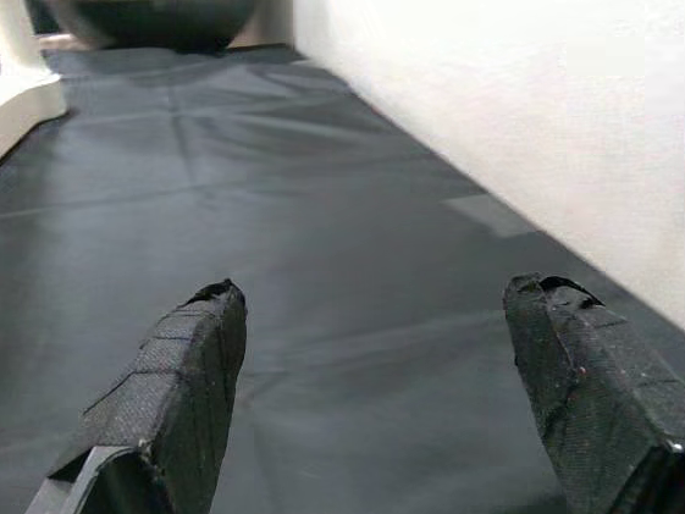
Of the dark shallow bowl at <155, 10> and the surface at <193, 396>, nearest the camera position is the surface at <193, 396>.
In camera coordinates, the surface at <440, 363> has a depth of 26.0 centimeters.
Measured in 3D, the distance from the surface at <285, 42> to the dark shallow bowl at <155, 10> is 23.6 centimeters.
